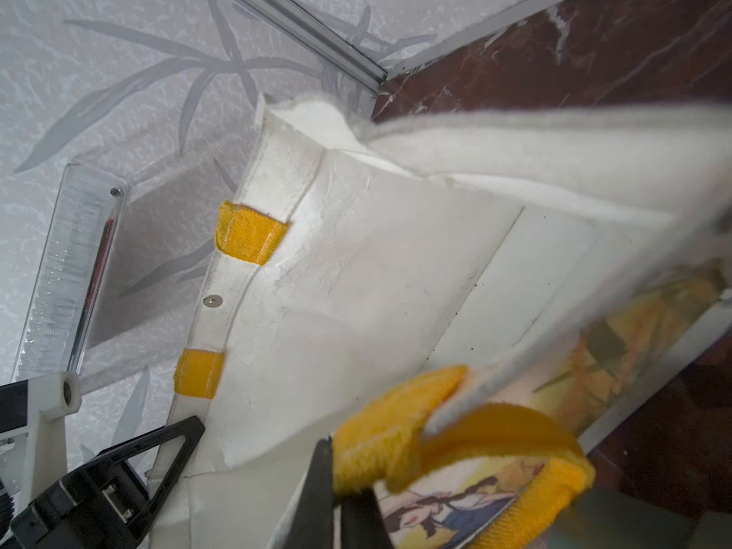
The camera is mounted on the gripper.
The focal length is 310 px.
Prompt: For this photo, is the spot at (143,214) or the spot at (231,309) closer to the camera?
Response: the spot at (231,309)

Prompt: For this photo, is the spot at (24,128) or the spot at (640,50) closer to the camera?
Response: the spot at (640,50)

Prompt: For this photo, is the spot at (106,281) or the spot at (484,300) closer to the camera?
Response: the spot at (484,300)

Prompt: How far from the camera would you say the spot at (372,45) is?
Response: 507 millimetres

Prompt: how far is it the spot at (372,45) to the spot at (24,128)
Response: 502 millimetres

